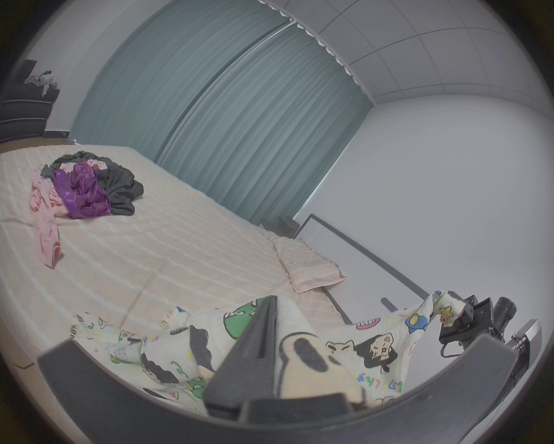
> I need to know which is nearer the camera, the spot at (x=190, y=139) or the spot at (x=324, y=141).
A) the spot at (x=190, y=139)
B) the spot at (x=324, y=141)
A) the spot at (x=190, y=139)
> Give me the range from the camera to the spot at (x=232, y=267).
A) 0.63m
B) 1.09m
A) 0.63m
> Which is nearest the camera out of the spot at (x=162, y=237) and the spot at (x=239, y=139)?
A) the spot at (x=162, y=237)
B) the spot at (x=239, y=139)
A) the spot at (x=162, y=237)
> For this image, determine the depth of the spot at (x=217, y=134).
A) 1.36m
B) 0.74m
A) 1.36m
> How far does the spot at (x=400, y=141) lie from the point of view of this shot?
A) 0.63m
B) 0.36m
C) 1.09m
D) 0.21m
C) 1.09m
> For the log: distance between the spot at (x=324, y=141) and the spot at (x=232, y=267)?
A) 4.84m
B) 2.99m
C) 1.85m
C) 1.85m
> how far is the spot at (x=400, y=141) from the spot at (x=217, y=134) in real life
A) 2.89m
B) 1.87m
B) 1.87m
